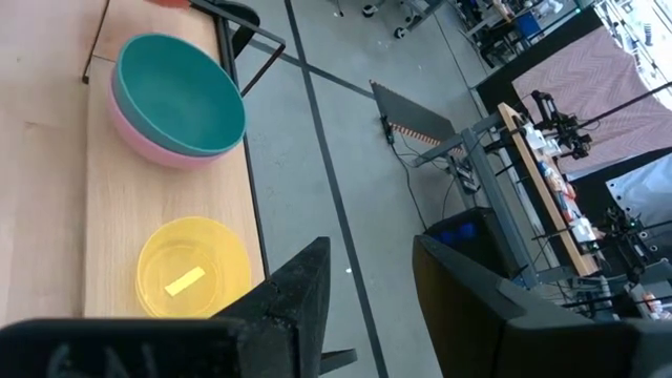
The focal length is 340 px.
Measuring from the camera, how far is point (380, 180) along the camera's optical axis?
239.2 cm

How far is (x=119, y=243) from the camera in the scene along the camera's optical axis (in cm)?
34.7

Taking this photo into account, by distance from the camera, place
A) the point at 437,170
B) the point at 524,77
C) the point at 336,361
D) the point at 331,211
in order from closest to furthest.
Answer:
the point at 336,361
the point at 331,211
the point at 437,170
the point at 524,77

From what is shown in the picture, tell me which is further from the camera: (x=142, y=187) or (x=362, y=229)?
(x=362, y=229)

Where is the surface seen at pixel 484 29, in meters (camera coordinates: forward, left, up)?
(5.733, -2.511, 2.761)

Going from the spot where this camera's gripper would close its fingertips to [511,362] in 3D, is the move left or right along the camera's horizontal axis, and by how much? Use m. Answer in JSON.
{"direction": "right", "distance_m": 0.018}

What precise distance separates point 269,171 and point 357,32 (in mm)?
2072

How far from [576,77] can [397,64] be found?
2100 mm

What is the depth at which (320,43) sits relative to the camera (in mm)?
2626

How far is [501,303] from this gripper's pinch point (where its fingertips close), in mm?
51

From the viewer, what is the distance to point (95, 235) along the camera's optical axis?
1.101ft

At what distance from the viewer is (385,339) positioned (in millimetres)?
1778

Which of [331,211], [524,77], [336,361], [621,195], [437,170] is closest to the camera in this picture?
[336,361]

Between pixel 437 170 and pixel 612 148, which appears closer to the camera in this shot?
pixel 437 170

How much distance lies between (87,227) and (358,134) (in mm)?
2195

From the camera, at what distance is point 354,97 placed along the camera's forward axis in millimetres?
2628

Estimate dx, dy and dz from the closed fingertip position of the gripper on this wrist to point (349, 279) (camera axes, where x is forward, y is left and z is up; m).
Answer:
(1.681, -0.050, -0.449)

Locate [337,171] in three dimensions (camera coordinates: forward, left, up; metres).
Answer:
(2.111, 0.000, 0.123)

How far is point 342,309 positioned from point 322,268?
5.555ft

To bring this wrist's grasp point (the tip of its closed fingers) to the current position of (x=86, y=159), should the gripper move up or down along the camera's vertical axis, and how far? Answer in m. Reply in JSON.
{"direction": "up", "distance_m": 0.053}

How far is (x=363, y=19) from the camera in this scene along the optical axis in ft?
11.14

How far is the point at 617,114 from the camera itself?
11.015 ft

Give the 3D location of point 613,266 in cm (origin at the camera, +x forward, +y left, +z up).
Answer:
(234.2, -193.3, -52.3)

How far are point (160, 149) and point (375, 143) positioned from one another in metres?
2.27

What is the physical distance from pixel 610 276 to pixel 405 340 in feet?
5.14

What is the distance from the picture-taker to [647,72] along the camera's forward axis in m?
3.36

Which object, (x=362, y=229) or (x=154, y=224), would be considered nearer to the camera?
(x=154, y=224)
